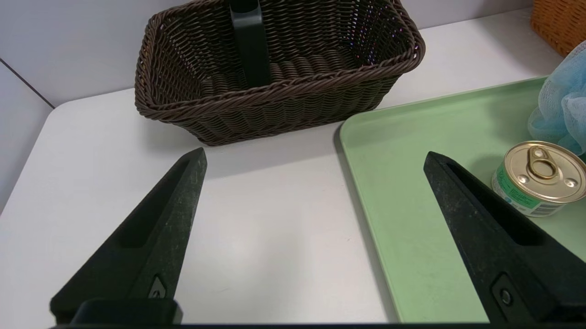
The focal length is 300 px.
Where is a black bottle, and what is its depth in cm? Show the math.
Position in the image: (249, 45)
Edges: (236, 44), (266, 39)
Size in pixels = √((266 - 236)² + (44 - 39)²) = 30 px
Physical size ≈ 3.5 cm
Depth = focal length · physical size / size in pixels = 300 · 3.5 / 30 = 35.0 cm
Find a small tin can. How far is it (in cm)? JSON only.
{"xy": [540, 177], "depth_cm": 26.0}
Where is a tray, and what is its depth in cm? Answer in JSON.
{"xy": [434, 137], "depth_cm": 34.3}
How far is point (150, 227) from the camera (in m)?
0.077
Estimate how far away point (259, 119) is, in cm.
33.9
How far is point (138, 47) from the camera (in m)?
0.429
